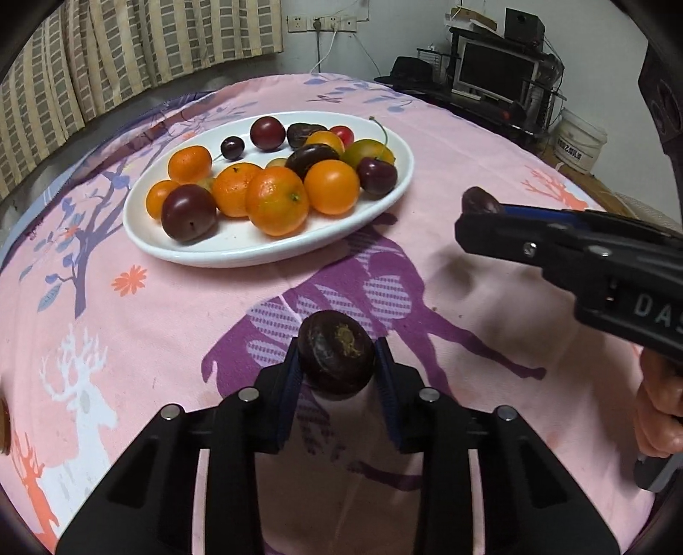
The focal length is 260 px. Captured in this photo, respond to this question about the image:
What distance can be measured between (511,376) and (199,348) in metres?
0.171

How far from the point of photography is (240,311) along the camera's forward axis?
0.458 feet

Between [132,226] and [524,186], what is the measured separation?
0.367 m

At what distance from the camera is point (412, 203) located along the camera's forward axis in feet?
0.657

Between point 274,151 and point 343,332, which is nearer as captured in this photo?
point 343,332

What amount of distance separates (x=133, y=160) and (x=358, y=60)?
3.758 feet

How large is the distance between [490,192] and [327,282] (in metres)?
0.187

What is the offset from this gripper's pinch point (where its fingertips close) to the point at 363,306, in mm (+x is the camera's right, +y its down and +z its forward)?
(14, -21, 14)

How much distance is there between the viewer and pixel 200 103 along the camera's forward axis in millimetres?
394

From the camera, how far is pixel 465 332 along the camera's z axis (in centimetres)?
13.4

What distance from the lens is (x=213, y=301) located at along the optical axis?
14.4cm

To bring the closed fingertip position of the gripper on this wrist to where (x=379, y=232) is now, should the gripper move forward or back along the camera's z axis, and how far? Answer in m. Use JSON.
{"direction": "forward", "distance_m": 0.051}

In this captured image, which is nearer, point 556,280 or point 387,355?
point 556,280

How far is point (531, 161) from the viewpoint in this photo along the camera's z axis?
0.874ft

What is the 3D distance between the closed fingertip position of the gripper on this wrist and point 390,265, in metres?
0.063

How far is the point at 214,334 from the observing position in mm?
131

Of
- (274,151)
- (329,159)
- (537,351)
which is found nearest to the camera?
(537,351)

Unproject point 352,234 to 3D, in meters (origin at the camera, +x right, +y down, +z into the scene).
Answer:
(0.010, -0.032, 0.177)

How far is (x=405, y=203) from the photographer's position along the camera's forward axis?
0.656 feet

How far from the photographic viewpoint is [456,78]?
103.8cm

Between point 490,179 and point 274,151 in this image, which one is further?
point 274,151

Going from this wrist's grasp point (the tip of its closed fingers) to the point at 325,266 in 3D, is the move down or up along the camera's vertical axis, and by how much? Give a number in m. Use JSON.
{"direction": "up", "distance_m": 0.044}

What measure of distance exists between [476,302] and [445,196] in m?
0.107

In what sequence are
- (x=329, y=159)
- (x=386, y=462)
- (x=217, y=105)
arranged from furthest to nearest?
(x=217, y=105) > (x=329, y=159) > (x=386, y=462)

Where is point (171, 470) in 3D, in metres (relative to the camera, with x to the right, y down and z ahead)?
(-0.043, 0.049, 0.044)

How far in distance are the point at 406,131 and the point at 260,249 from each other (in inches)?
10.95

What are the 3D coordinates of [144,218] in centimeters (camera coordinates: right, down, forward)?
(-15.8, -5.1, 16.7)
